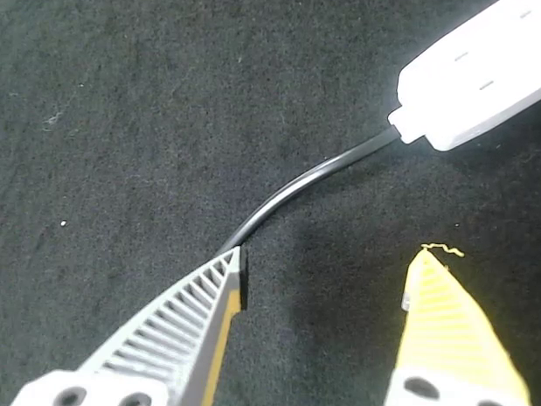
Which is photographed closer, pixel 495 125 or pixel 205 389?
pixel 205 389

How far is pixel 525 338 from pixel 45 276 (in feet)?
0.599

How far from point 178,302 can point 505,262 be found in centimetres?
10.1

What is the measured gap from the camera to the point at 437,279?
0.105 meters

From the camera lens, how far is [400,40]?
146 mm

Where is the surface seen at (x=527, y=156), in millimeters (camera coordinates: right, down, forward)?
(83, -15, 129)

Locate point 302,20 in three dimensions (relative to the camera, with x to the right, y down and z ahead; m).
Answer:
(0.013, -0.072, 0.157)

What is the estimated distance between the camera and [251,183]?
0.503ft

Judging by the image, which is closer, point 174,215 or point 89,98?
point 174,215

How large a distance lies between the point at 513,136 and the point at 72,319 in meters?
0.180

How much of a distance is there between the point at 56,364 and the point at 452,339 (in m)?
0.154

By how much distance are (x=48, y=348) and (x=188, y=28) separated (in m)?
0.148

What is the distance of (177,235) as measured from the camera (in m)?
0.158

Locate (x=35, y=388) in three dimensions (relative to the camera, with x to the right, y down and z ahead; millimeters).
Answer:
(-42, 33, 72)

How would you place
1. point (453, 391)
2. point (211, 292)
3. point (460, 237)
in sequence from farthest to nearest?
1. point (460, 237)
2. point (211, 292)
3. point (453, 391)

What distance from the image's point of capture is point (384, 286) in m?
0.135

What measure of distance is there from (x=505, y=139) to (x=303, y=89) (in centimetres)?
7.1

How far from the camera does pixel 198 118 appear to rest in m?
0.164

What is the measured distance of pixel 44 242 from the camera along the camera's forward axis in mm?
175

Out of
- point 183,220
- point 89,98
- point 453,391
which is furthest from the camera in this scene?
point 89,98

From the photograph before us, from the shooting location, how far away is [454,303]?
0.317 feet

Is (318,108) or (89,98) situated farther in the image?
(89,98)

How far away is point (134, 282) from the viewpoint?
16.0cm
